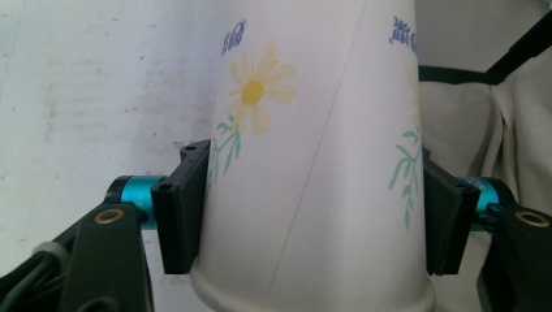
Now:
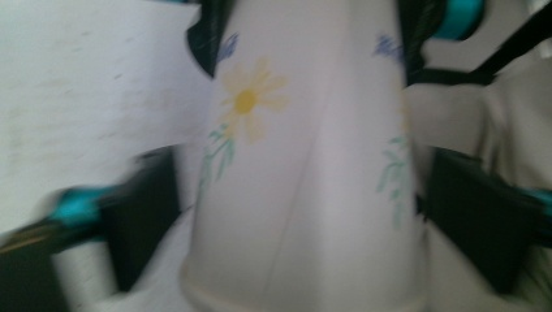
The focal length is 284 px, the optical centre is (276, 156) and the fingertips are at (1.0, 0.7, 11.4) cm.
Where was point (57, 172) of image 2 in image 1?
[87, 140]
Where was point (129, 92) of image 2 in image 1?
[151, 73]
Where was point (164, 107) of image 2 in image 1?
[182, 86]
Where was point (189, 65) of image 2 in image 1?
[206, 49]
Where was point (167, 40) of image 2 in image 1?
[187, 27]
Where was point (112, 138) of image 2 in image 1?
[135, 111]
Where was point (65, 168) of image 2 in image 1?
[93, 137]
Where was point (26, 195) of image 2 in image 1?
[59, 159]
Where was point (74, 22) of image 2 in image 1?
[105, 10]
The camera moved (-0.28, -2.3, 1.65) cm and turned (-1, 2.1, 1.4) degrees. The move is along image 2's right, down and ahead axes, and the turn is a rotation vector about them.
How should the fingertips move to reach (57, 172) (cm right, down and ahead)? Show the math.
In image 1: (87, 140)
Lens distortion: small
With the camera's turn undone = (87, 140) rotated by (1, -2.1, -1.4) degrees = (71, 139)
Disparity in y = 139 - 172 = -33 px
Pixels from centre = 139 - 156 = -17 px
Depth = (focal length * move down - pixels from centre * move ahead) / disparity = (284 * (-2.3) - (-17) * 1.65) / (-33) = (-653.2 - (-28.05)) / (-33) = -625.15 / (-33) = 18.9 cm
Right of the camera = (x - centre x) * depth / focal length = (57 - 276) * 18.9 / 284 = -14.6 cm
Down from the camera = (y - centre y) * depth / focal length = (172 - 156) * 18.9 / 284 = 1.1 cm
From the fingertips = (right, down, depth) - fingertips = (-14.6, 1.1, 18.9) - (1.0, 0.7, 11.4) = (-15.6, 0.4, 7.5) cm
Would closing now pinch that exact spot? no
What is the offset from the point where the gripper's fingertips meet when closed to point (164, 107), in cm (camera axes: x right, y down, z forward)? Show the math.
In image 1: (182, 86)
Lens distortion: small
With the camera's turn undone = (182, 86) rotated by (1, -2.1, -1.4) degrees = (168, 82)
Disparity in y = 82 - 107 = -25 px
Pixels from centre = 82 - 156 = -74 px
Depth = (focal length * move down - pixels from centre * move ahead) / disparity = (284 * (-2.3) - (-74) * 1.65) / (-25) = (-653.2 - (-122.1)) / (-25) = -531.1 / (-25) = 21.2 cm
Right of the camera = (x - centre x) * depth / focal length = (164 - 276) * 21.2 / 284 = -8.4 cm
Down from the camera = (y - centre y) * depth / focal length = (107 - 156) * 21.2 / 284 = -3.7 cm
From the fingertips = (right, down, depth) - fingertips = (-8.4, -3.7, 21.2) - (1.0, 0.7, 11.4) = (-9.4, -4.4, 9.8) cm
Would closing now pinch that exact spot? no
